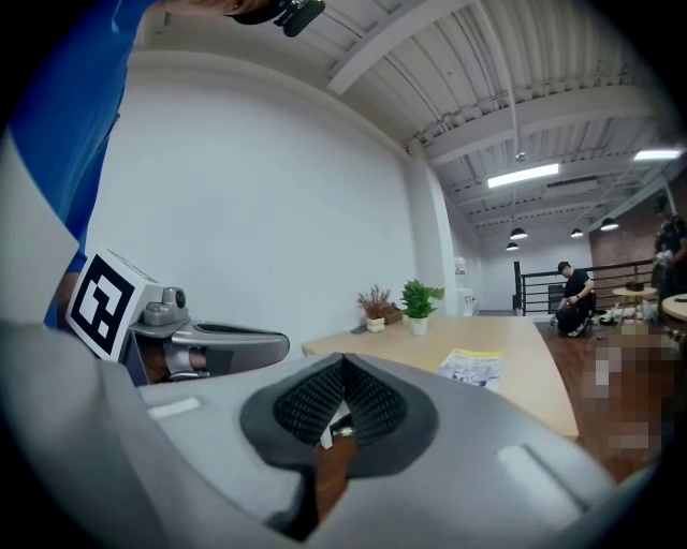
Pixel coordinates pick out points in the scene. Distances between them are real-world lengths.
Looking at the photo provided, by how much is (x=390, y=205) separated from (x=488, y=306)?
5271 millimetres

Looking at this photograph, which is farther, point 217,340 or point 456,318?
point 456,318

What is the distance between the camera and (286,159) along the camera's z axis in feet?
2.688

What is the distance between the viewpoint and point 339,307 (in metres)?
0.986

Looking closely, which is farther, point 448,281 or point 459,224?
point 459,224

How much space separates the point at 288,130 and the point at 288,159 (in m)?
0.264

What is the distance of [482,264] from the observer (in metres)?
4.405

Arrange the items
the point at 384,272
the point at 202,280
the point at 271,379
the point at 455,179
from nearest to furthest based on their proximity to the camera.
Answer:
the point at 271,379 → the point at 202,280 → the point at 384,272 → the point at 455,179

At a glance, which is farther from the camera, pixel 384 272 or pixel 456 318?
pixel 384 272

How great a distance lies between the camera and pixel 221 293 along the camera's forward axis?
59.4 cm

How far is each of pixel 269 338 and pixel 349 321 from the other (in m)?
0.927

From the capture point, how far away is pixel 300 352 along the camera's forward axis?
2.608ft

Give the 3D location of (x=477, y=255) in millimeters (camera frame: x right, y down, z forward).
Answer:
(4376, -621, 4413)

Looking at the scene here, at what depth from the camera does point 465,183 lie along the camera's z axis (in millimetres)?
2698

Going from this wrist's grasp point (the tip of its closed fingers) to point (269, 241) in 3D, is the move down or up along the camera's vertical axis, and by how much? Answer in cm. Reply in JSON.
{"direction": "up", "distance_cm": 21.6}

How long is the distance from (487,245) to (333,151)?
5829mm

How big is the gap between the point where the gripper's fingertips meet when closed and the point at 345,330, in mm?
942

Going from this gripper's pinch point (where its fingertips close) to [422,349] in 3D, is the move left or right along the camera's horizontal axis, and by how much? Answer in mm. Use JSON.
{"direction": "right", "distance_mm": 333}

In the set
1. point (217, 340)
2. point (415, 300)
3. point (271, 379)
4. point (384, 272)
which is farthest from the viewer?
point (384, 272)

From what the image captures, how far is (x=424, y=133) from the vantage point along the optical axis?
1.632 metres

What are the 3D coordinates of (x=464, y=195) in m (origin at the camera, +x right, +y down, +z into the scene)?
(2.711, -1.787, 2.934)

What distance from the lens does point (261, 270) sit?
713mm

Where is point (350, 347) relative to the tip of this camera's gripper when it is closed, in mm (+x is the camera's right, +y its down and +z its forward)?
(36, 289, 604)

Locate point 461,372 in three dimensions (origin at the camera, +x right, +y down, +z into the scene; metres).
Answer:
(0.341, 0.287, 0.366)

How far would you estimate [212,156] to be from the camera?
555 mm

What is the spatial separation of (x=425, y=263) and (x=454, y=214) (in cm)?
260.3

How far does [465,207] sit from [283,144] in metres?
4.945
